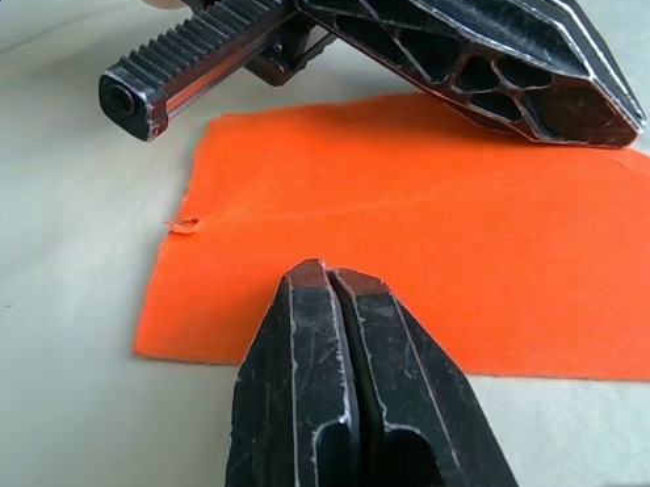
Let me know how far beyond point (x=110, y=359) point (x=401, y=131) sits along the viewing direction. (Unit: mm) 21 millimetres
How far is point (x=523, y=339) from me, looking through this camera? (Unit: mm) 96 millimetres
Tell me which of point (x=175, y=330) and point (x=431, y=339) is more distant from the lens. point (x=175, y=330)
